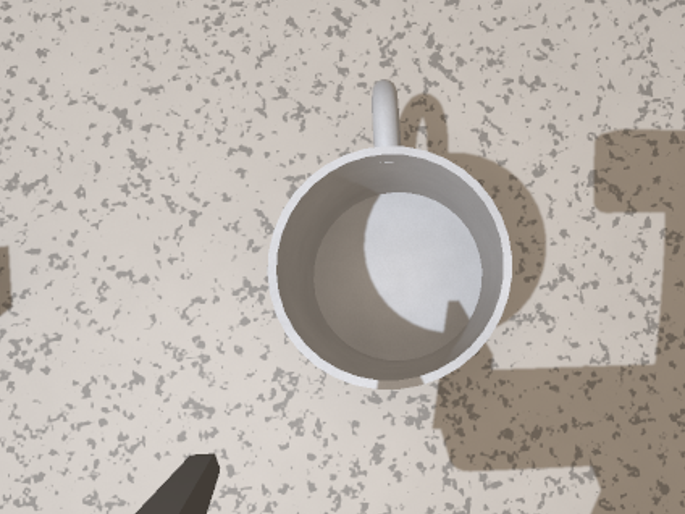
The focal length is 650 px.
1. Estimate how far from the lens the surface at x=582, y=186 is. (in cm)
30.5
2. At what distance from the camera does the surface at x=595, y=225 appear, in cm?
30.3
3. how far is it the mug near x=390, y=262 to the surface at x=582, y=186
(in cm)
10.3
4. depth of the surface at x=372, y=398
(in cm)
31.1
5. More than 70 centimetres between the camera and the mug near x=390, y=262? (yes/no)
No
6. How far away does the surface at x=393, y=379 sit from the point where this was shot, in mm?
231
